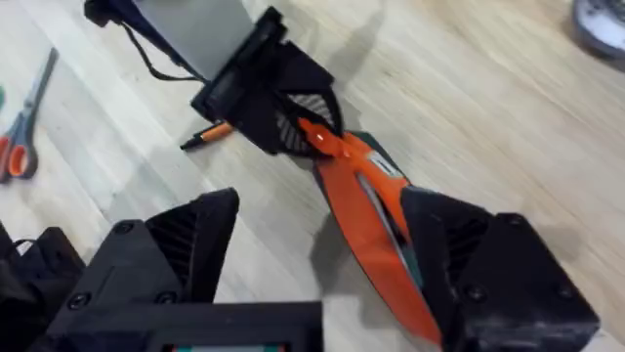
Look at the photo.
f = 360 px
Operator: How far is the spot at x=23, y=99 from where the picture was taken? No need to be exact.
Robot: 0.54 m or so.
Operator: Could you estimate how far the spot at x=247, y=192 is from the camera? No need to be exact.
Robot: Estimated at 0.43 m.
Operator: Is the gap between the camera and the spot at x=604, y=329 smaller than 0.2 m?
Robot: No.
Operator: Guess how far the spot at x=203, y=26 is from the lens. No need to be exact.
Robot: 0.23 m, roughly.
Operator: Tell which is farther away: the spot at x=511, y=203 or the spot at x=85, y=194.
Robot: The spot at x=85, y=194.
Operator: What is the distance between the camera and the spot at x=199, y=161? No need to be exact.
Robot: The camera is 0.45 m from the spot at x=199, y=161.
